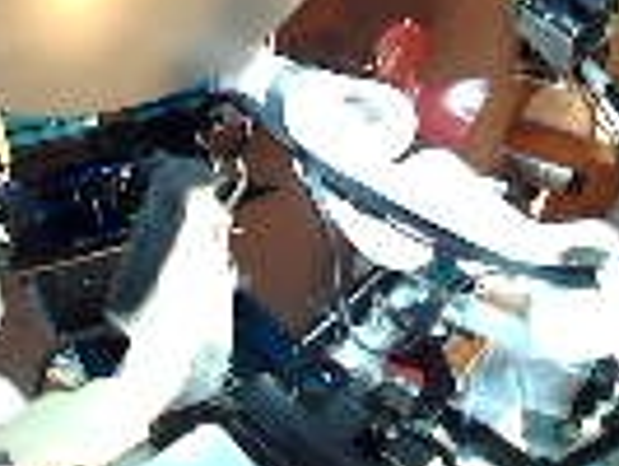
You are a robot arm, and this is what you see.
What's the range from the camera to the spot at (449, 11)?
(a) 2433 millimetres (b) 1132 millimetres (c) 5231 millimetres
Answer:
a
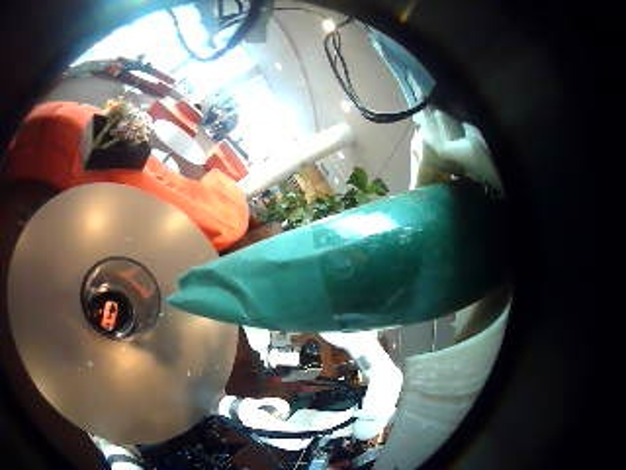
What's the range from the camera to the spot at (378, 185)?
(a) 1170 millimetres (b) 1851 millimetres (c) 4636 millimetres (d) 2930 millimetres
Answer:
a
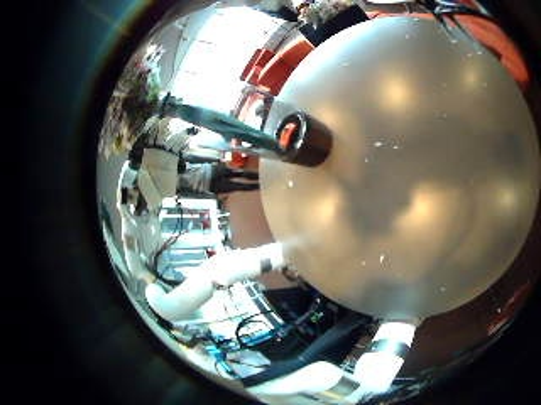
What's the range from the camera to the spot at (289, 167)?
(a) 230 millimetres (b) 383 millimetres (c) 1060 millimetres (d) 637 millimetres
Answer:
b
